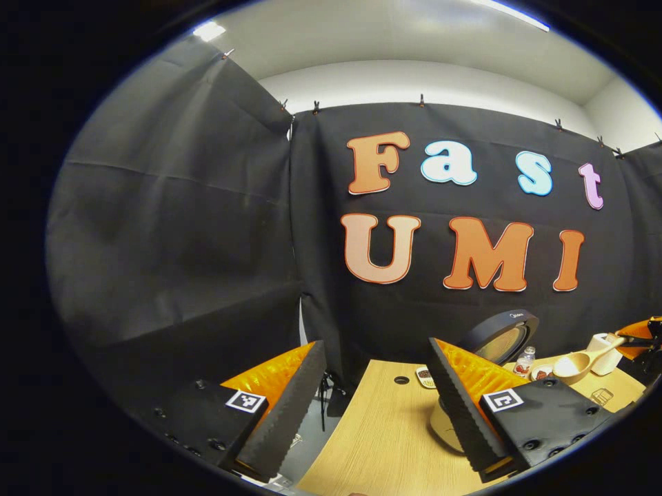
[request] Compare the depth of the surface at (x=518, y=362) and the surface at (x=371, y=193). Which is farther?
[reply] The surface at (x=371, y=193).
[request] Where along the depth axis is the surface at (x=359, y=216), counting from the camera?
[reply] Approx. 90.3 centimetres.
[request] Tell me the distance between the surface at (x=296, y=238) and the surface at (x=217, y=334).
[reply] Approx. 60.9 centimetres.
